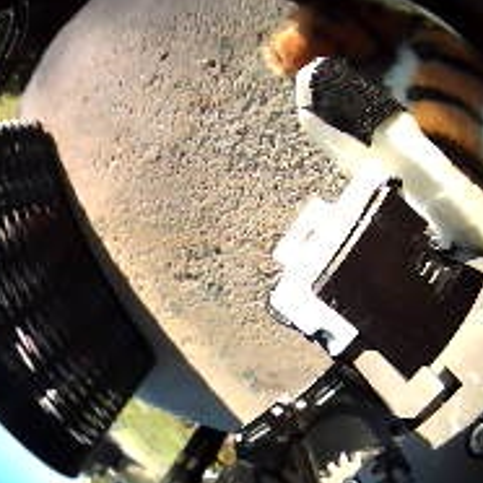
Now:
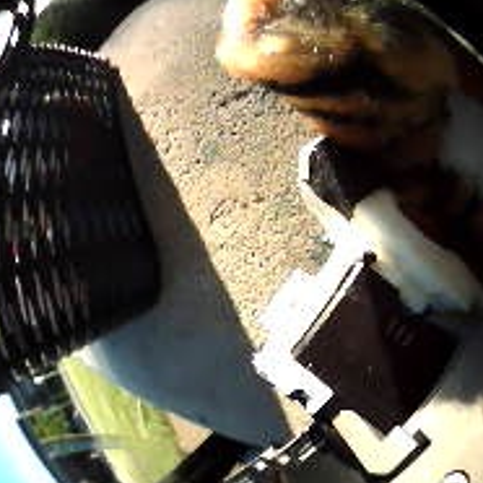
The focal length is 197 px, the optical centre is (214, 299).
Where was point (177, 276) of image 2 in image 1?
[165, 356]
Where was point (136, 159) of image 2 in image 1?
[111, 276]
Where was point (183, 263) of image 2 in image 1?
[167, 352]
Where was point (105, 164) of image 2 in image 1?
[89, 291]
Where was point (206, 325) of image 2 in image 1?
[189, 381]
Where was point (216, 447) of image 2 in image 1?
[208, 433]
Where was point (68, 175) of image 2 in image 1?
[70, 321]
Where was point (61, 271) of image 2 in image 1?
[100, 390]
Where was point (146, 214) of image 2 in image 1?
[133, 317]
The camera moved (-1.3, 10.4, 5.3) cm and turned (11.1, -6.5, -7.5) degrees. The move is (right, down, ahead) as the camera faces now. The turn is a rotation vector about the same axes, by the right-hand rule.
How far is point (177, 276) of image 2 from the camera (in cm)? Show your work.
Same point in image 1: (165, 356)
Lens distortion: small
Corrected for the turn = (165, 356) rotated by (-11.1, 6.5, 7.5) degrees = (176, 392)
Shift in y = 392 − 276 = 116 px
Pixels from centre = 392 − 299 = 93 px
Depth = (focal length × move down − pixels from centre × move ahead) ÷ shift = (197 × 10.4 − 93 × 5.3) ÷ 116 = (2048.8 − 492.9) ÷ 116 = 1555.9 ÷ 116 = 13.4 cm
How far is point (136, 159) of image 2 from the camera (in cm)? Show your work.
Same point in image 1: (111, 276)
Lens distortion: too large to triangulate
Depth ≈ 11.9 cm
